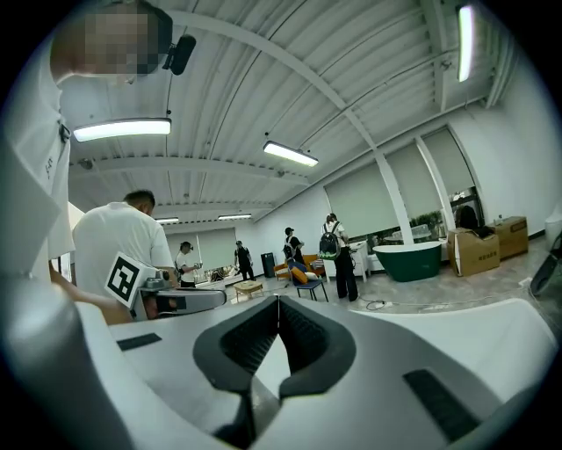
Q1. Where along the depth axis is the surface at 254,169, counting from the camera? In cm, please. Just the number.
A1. 244.9

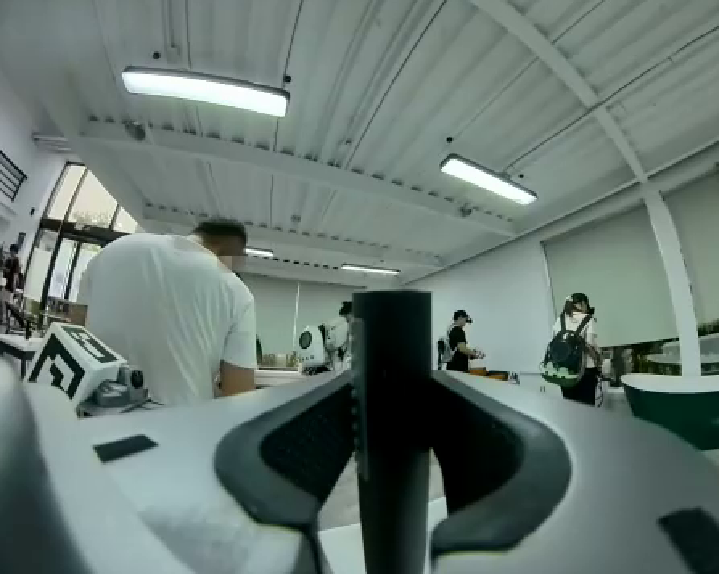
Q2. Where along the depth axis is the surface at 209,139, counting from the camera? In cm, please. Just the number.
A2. 178.6

